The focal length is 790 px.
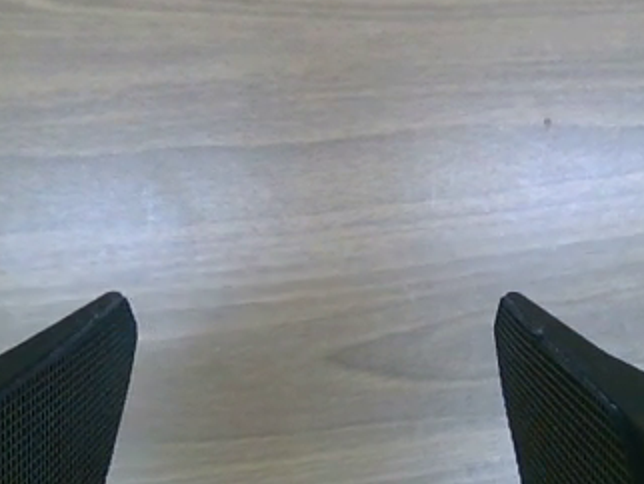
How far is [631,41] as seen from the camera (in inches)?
11.80

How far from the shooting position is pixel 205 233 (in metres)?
0.280

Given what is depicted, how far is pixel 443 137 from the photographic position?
0.290 meters

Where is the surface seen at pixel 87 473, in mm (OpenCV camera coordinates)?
(-37, 36, 126)

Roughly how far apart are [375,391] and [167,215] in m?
0.097

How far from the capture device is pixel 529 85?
0.295m

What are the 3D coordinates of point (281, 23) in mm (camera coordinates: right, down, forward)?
(-15, -81, 286)

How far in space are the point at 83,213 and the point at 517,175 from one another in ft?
0.521

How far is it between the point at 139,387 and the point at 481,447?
0.125 metres

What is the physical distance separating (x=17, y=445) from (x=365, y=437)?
0.642ft

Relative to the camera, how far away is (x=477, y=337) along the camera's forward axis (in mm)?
288

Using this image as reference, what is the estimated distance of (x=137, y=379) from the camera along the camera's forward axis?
276mm

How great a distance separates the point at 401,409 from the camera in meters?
0.284

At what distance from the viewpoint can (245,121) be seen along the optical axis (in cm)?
28.3

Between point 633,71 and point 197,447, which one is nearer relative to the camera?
point 197,447

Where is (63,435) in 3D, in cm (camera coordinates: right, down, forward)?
(-3.8, 2.8, 11.6)

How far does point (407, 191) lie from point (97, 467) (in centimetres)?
18.1

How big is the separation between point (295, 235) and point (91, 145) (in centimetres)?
7.9

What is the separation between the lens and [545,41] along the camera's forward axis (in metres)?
0.296
